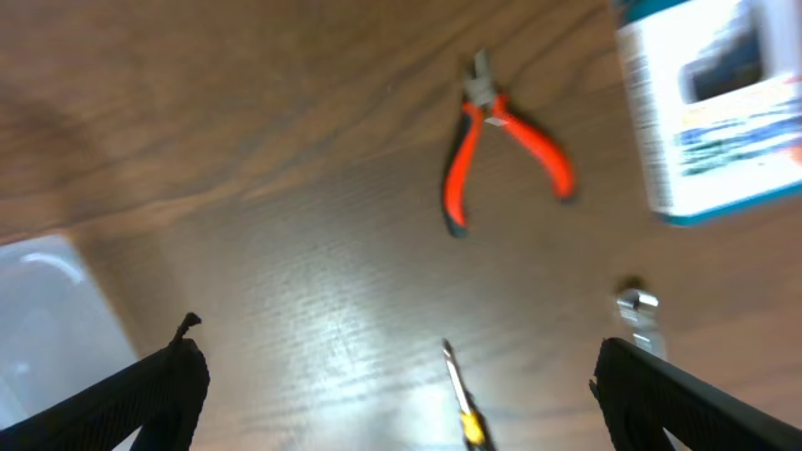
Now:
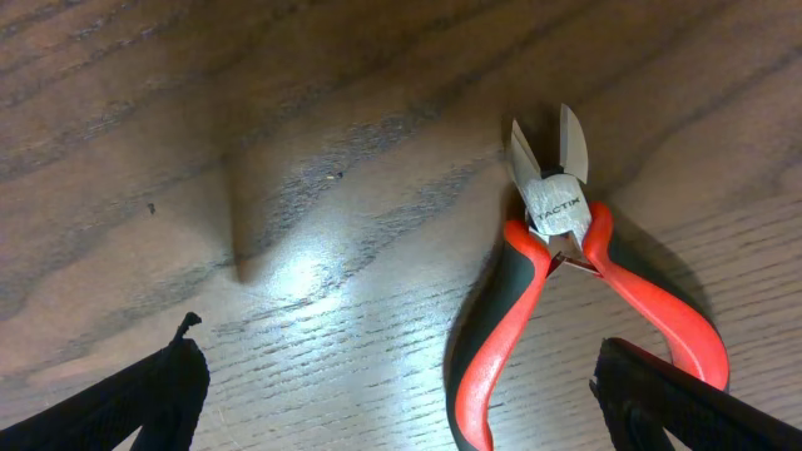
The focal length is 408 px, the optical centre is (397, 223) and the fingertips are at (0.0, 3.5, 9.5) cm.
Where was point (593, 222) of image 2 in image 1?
[498, 95]
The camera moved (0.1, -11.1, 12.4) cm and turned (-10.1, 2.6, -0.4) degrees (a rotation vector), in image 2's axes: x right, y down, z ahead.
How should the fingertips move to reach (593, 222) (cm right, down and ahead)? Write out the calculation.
Same point in image 1: (498, 95)
Lens distortion: small
With the camera's turn undone = (498, 95) rotated by (10.1, -2.6, 0.4) degrees = (487, 13)
Shift in y = 13 - 222 = -209 px
Pixels from centre = 13 - 223 = -210 px
Depth = (focal length · move down - pixels from centre · move ahead) / shift = (408 · (-11.1) - (-210) · 12.4) / (-209) = (-4528.8 - (-2604)) / (-209) = -1924.8 / (-209) = 9.2 cm
Right of the camera = (x - centre x) · depth / focal length = (593 - 397) · 9.2 / 408 = 4.4 cm
Down from the camera = (y - centre y) · depth / focal length = (222 - 223) · 9.2 / 408 = 0.0 cm
From the fingertips = (right, down, depth) - fingertips = (4.4, 0.0, 9.2) - (0.0, 3.5, 9.5) = (4.4, -3.5, -0.3) cm
Between the fingers? no
